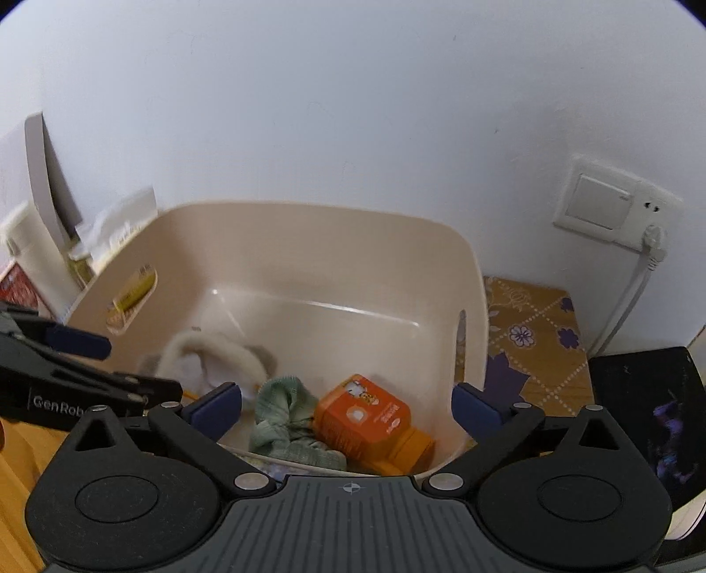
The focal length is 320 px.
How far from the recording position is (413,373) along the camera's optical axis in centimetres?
29.4

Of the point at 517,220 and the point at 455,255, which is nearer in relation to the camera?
the point at 455,255

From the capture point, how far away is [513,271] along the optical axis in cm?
38.2

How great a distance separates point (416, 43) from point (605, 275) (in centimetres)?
34.9

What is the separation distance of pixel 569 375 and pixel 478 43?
32.7 centimetres

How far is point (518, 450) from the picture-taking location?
0.07 meters

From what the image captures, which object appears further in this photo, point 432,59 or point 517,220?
point 517,220

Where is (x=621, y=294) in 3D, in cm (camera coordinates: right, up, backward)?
(36.7, 2.1, -33.3)

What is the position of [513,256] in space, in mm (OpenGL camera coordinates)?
(203, 65, -367)

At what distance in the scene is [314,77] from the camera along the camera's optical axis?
0.929 ft

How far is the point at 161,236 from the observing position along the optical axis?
268mm

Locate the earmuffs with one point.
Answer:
(212,352)

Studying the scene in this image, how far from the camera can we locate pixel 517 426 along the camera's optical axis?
76mm

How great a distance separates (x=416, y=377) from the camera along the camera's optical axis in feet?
0.96

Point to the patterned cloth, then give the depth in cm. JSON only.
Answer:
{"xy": [534, 335], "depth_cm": 30.6}

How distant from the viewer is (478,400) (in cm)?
10.4

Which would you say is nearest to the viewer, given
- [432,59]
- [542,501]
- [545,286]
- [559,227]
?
[542,501]

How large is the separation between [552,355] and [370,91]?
32.3cm

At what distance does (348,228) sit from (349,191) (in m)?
0.11
